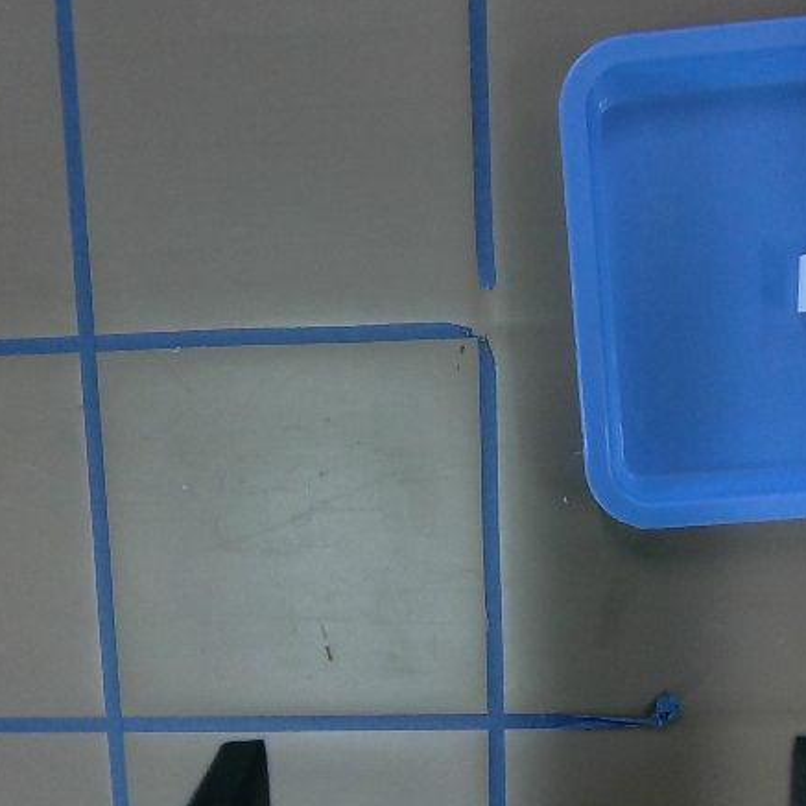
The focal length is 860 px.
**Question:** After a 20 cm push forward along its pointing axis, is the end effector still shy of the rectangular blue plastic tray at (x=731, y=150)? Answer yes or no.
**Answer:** yes

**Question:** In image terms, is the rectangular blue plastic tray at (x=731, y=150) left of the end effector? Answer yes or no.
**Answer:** no

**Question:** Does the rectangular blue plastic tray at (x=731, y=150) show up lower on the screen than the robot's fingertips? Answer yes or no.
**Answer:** no

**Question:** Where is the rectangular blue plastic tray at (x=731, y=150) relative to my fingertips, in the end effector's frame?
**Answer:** right: 13.3 cm, up: 18.3 cm, forward: 34.6 cm

